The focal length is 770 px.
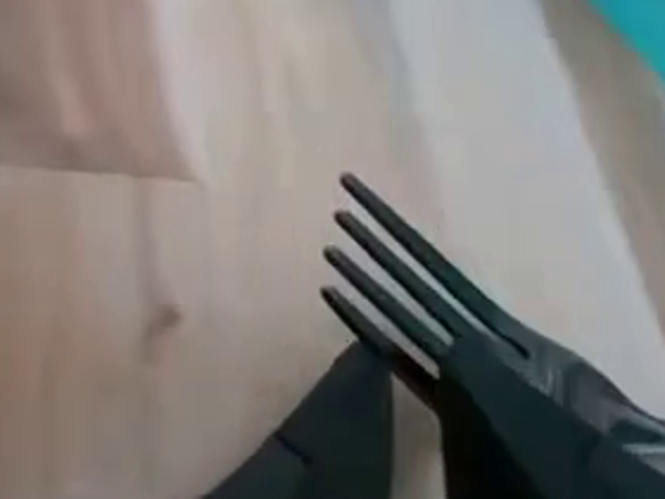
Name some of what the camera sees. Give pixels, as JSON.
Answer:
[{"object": "fork", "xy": [523, 362]}]

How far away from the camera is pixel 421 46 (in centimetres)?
13.4

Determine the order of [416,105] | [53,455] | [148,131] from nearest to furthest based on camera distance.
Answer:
[53,455] < [148,131] < [416,105]

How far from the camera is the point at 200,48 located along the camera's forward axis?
4.41 inches

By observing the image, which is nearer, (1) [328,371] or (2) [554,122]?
(1) [328,371]

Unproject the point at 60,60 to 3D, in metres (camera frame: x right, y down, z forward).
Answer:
(-0.036, -0.025, 0.102)

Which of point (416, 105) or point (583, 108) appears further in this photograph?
point (583, 108)

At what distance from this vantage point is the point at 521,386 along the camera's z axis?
86 millimetres

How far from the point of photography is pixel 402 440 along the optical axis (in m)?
0.101

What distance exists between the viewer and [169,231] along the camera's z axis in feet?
0.318

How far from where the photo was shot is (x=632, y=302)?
0.130 m

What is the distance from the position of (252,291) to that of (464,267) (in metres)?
0.034

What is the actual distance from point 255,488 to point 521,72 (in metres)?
0.103

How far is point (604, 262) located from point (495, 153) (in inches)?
1.04

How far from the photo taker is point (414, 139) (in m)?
0.123

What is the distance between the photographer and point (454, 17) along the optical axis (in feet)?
0.464

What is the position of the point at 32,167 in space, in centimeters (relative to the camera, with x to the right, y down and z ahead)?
(-3.6, -1.0, 9.3)

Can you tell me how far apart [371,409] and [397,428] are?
21 millimetres
